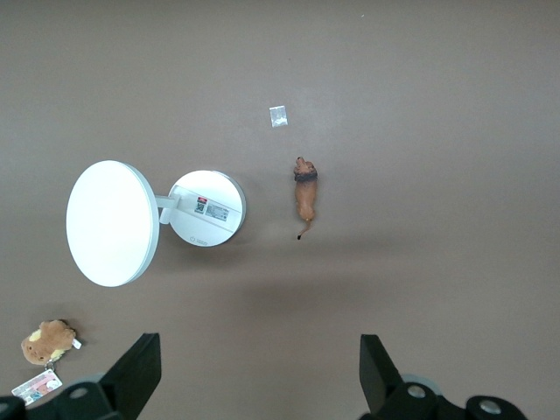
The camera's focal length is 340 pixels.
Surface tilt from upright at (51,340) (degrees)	61 deg
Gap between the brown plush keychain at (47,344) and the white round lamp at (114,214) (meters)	0.256 m
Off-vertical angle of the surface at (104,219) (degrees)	72 deg
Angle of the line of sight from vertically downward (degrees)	7 deg
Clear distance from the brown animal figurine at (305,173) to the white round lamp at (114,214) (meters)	0.078 m
